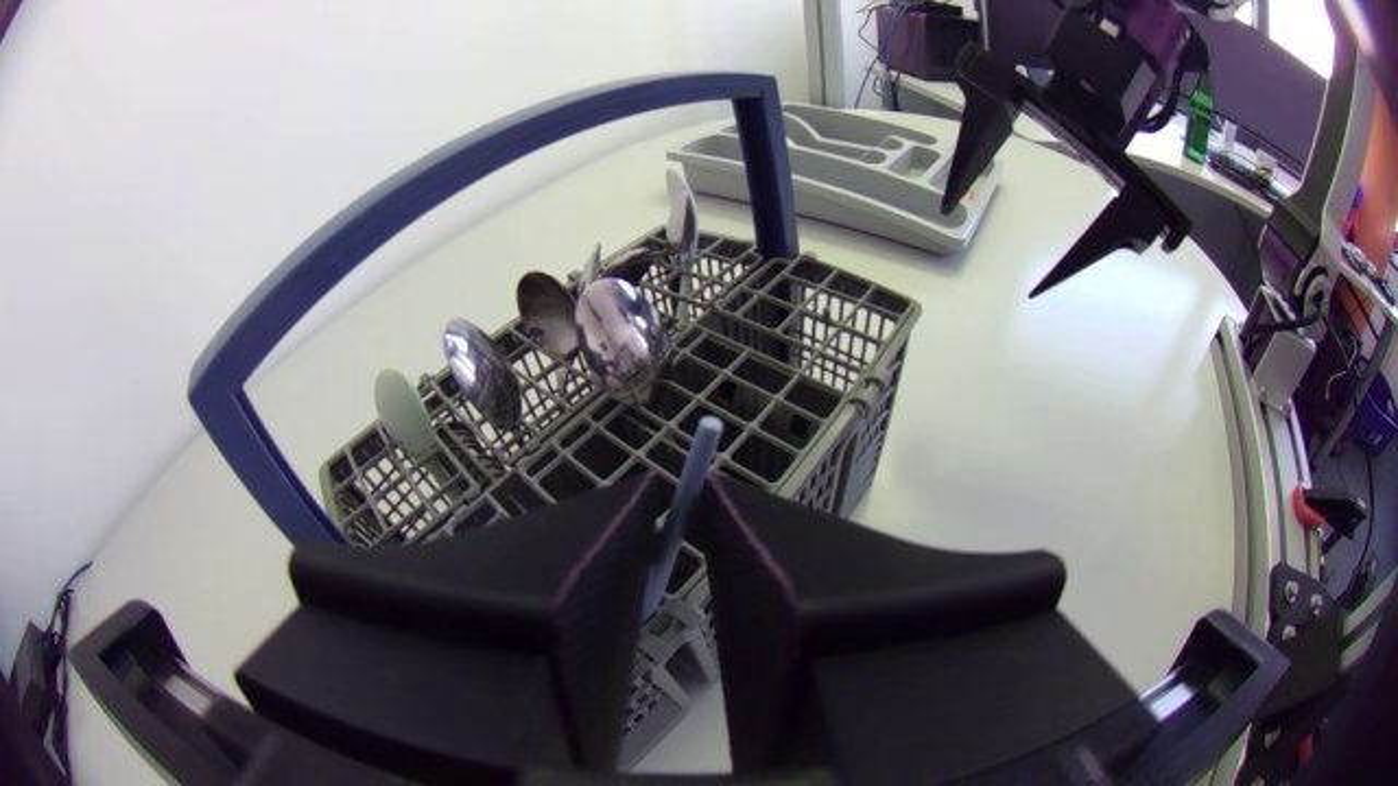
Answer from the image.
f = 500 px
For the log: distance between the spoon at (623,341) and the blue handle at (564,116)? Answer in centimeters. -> about 7.1cm
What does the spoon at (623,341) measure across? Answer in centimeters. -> about 2.7cm
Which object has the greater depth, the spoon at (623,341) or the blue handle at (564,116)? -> the spoon
